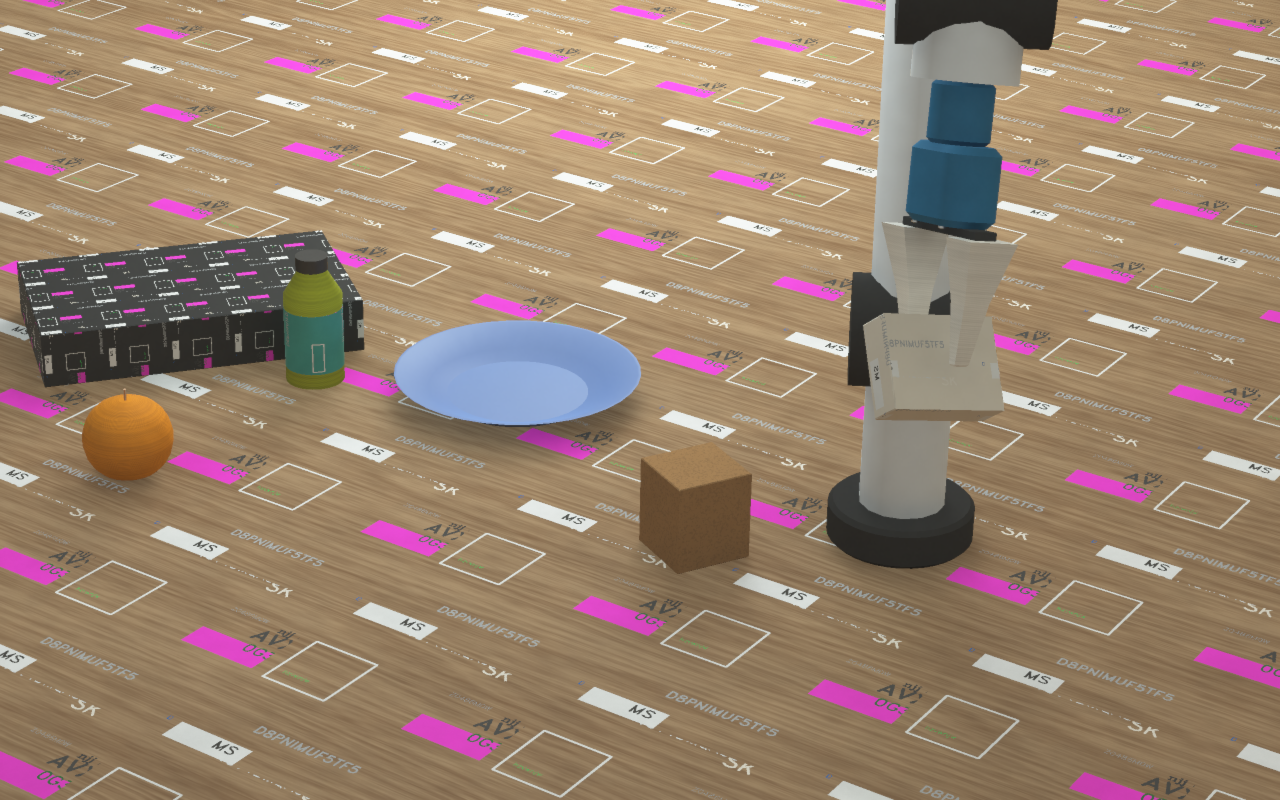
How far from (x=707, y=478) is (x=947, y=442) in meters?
0.20

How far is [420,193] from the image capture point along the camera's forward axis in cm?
300.7

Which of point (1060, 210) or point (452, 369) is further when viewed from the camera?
point (1060, 210)

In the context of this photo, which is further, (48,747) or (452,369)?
(452,369)

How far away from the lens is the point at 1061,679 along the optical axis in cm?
210.6

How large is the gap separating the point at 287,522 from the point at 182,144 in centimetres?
93.8

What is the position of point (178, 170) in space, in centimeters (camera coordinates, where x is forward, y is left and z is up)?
(305.7, 51.7, 25.7)

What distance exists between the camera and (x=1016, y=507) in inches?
93.00

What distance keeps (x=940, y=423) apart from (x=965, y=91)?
49.4 centimetres

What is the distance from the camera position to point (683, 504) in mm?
2217

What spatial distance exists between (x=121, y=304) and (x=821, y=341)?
67.5 cm

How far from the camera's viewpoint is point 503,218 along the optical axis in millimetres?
2945

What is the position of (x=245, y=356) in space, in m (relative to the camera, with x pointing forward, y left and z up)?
(2.594, 0.375, 0.041)

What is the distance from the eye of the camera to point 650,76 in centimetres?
337.9

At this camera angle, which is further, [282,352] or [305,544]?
[282,352]

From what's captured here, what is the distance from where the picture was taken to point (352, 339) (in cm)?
262.2

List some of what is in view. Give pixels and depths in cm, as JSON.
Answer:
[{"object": "box", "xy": [169, 307], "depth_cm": 258.2}, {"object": "bottle", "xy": [313, 324], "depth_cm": 252.1}]

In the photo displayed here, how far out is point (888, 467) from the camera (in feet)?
7.38
